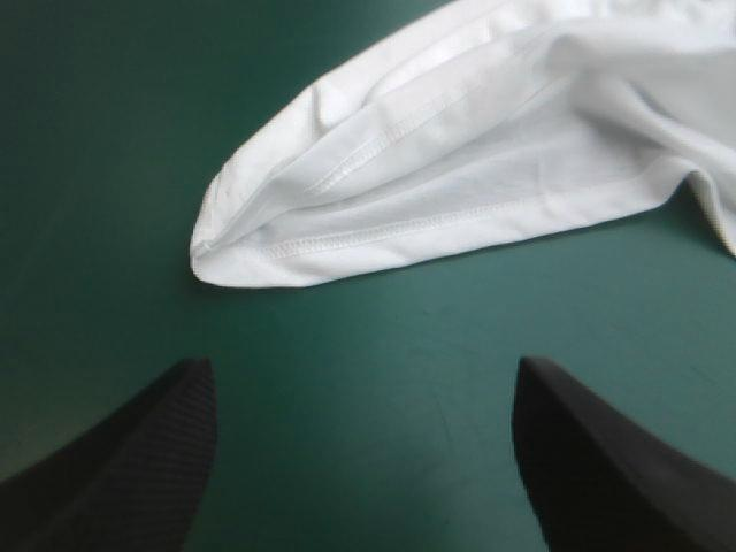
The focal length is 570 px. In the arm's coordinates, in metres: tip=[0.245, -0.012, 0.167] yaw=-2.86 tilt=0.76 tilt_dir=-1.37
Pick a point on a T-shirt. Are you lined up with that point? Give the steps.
T-shirt: pixel (460, 174)
Spot straight below the gripper: (351, 436)
Error right in the picture: about 0.049 m
Error up in the picture: about 0.105 m
Picture right, in the arm's axes = (cos(yaw), sin(yaw)) = (cos(-2.86), sin(-2.86)) = (-0.961, -0.278)
Picture up, in the arm's axes = (-sin(yaw), cos(yaw)) = (0.278, -0.961)
Move = error right * picture right + error up * picture up = 0.049 * (-0.961, -0.278) + 0.105 * (0.278, -0.961) = (-0.018, -0.115) m
Goal = tip + move = (0.245, -0.012) + (-0.018, -0.115) = (0.227, -0.127) m
Length of the move = sqrt((-0.018)^2 + (-0.115)^2) = 0.116 m
Lined up (within 0.02 m)? 0.116 >= 0.02, so no
